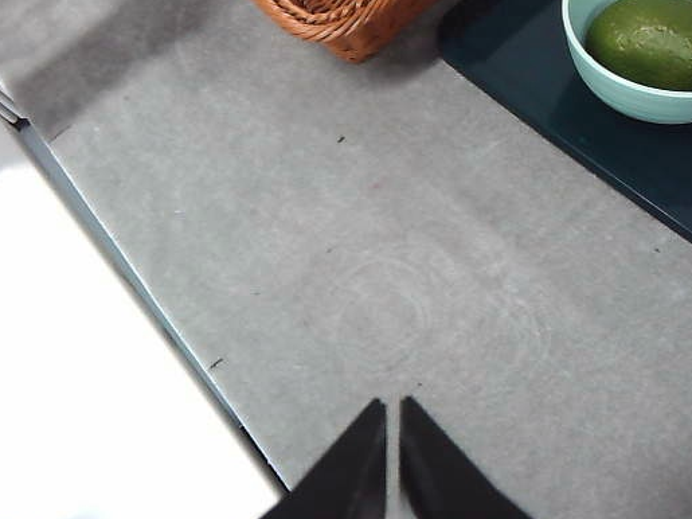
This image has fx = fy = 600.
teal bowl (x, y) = column 681, row 105
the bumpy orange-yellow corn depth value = not in the image
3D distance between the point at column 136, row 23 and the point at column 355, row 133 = 8.4 inches
